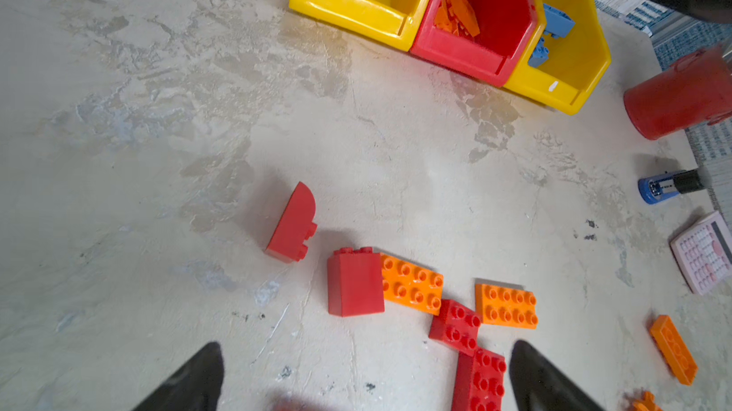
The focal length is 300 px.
Trimming the picture from its right side, which would disappear sooner: the red block located at (x=297, y=228) or the studded orange brick located at (x=410, y=283)?
1) the studded orange brick 2) the red block
1) the studded orange brick
Viewed from the camera, which direction does the red block located at (x=297, y=228) move if it trades places with the studded orange brick located at (x=410, y=283): left or right?
1) left 2) right
2) right
